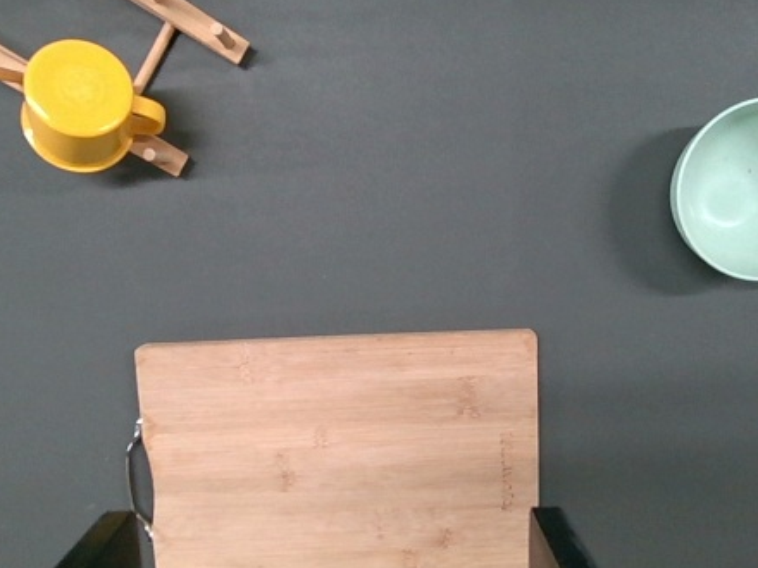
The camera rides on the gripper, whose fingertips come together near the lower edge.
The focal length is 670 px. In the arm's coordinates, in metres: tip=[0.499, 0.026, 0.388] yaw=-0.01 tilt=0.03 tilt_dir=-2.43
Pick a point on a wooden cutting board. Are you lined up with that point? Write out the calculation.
Wooden cutting board: pixel (341, 472)
Spot straight below the gripper: (377, 324)
Gap right in the picture ≈ -0.032 m
Gap up in the picture ≈ -0.124 m
Picture right, in the arm's axes = (cos(yaw), sin(yaw)) = (cos(-0.01), sin(-0.01)) = (1.000, -0.010)
Picture up, in the arm's axes = (-sin(yaw), cos(yaw)) = (0.010, 1.000)
Move = gap right × picture right + gap up × picture up = -0.032 × (1.000, -0.010) + (-0.124) × (0.010, 1.000) = (-0.033, -0.124) m
Target = tip + move = (0.499, 0.026) + (-0.033, -0.124) = (0.466, -0.098) m
Distance to move = √((-0.033)² + (-0.124)²) = 0.128 m
Lined up (within 0.02 m)? 0.128 ≥ 0.02, so no
